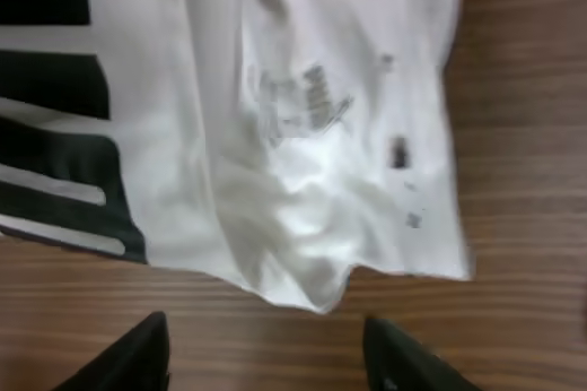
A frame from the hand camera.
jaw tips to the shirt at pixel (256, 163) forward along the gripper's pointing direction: 8.0 cm
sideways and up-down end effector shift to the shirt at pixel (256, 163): Left by 0.8 cm and up by 1.7 cm
